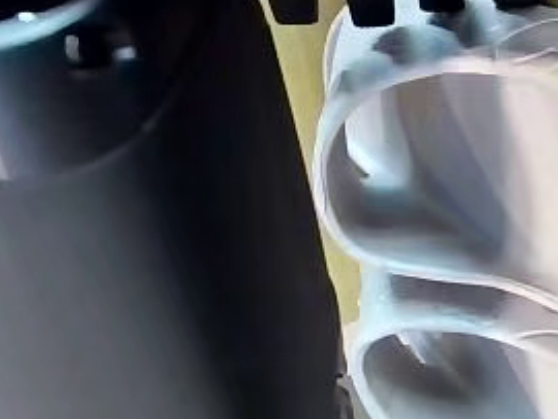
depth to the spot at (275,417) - 7.3cm
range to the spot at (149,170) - 5.6cm
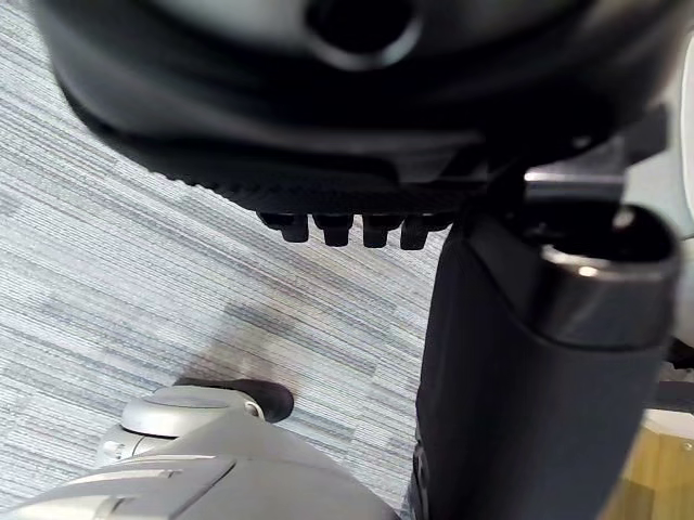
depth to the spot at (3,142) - 44.3cm
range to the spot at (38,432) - 42.2cm
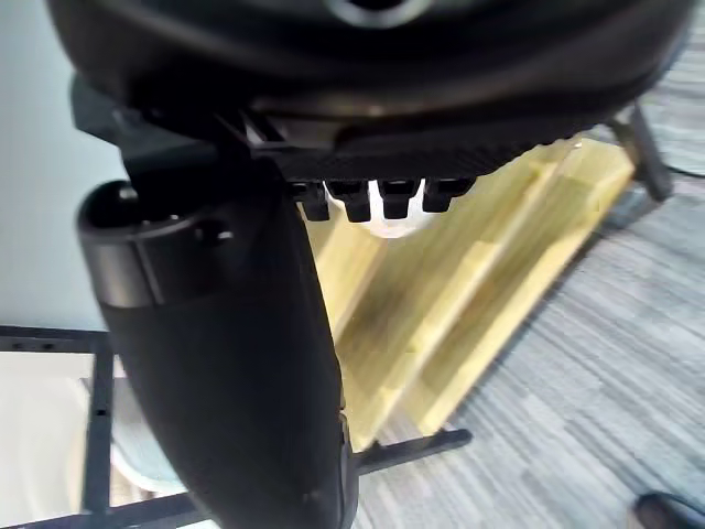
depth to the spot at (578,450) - 53.1cm
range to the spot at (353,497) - 10.0cm
